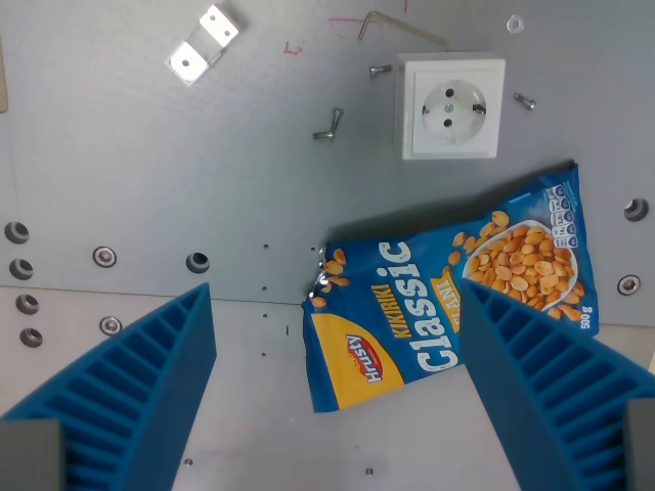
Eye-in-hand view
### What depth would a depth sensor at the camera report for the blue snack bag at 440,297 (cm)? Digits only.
37.4

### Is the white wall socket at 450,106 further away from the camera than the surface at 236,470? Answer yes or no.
No.

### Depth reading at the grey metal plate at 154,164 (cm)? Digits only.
36.7

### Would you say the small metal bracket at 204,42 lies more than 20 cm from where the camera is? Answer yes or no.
Yes.

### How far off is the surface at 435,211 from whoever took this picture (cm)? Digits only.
38.2

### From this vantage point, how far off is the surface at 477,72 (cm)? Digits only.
32.4

